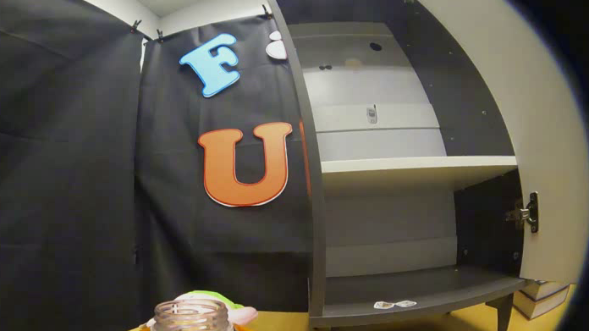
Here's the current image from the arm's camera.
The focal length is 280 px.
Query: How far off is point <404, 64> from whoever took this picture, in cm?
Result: 74.8
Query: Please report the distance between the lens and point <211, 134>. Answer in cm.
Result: 96.6
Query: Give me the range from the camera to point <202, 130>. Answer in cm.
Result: 98.6
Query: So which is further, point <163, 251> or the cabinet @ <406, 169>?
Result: point <163, 251>
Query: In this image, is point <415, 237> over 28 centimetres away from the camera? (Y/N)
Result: Y
